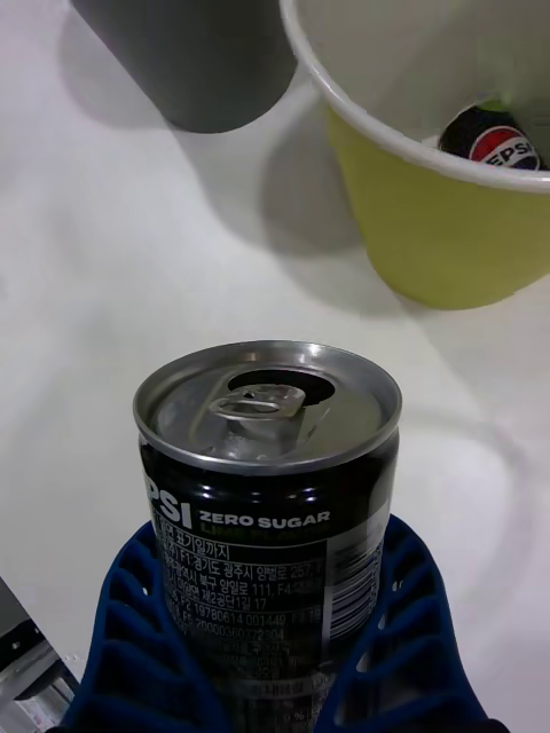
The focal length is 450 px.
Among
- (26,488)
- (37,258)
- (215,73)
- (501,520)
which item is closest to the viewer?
(501,520)

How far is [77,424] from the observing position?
40.5 centimetres

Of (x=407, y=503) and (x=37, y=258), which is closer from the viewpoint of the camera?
(x=407, y=503)

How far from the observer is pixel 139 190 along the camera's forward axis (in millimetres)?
434

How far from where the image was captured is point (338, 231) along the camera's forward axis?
38.3 cm

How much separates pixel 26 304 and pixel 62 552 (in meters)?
0.24

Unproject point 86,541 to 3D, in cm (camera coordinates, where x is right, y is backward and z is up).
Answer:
(-15.8, -38.4, -14.7)

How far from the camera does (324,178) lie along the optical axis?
394mm

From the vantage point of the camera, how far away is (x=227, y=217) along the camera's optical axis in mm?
409

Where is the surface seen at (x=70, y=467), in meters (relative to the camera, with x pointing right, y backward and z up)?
(-0.178, -0.399, -0.087)

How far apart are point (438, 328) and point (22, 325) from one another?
38.3 centimetres

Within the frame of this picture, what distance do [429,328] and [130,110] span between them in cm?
36.4

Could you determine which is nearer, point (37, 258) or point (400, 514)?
point (400, 514)

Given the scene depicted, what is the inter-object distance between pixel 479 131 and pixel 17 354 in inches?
17.27

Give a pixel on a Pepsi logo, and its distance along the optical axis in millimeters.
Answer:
(496, 139), 313 millimeters

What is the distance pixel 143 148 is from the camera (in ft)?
1.44

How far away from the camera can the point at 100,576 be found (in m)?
0.38

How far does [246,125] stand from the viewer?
41.7 centimetres
